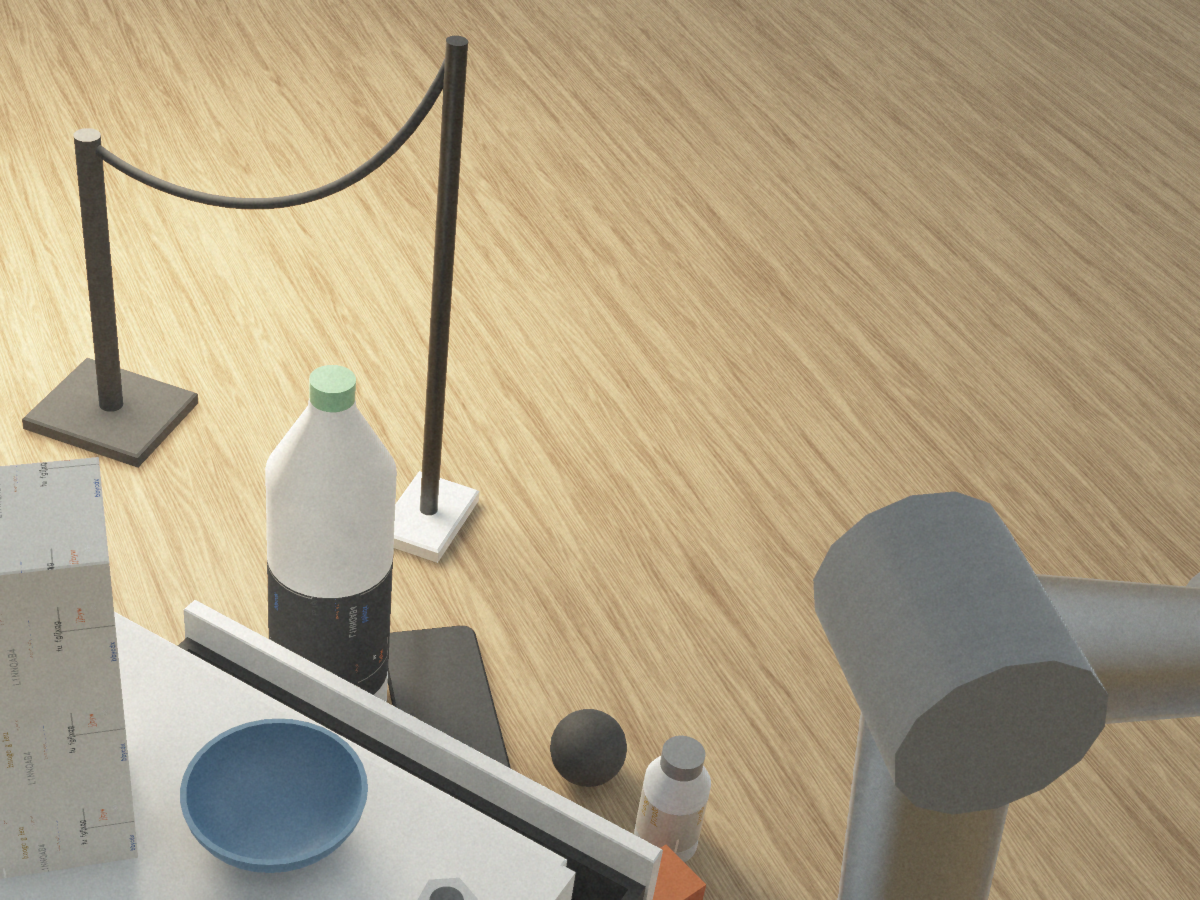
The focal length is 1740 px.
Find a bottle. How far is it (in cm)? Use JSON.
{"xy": [332, 536], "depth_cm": 116.0}
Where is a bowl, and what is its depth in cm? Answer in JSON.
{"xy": [273, 794], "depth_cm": 87.7}
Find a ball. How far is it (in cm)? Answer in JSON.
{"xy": [588, 747], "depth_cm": 125.6}
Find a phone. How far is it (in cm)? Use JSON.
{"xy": [446, 686], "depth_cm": 134.2}
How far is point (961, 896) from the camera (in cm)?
61.7
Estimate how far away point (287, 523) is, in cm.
116.2
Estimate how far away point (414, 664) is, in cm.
135.6
